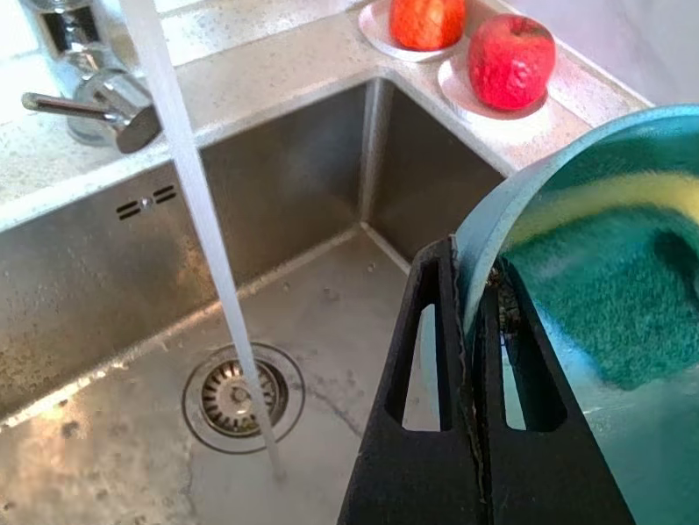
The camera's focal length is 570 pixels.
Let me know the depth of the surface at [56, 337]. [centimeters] It's about 52.6 cm away.
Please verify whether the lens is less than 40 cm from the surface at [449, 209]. nope
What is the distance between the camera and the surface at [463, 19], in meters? Close to 0.547 m.
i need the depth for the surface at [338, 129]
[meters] The surface at [338, 129] sits about 0.579 m away.
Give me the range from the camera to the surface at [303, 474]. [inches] Around 21.4 in.
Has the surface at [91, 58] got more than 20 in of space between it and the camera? nope
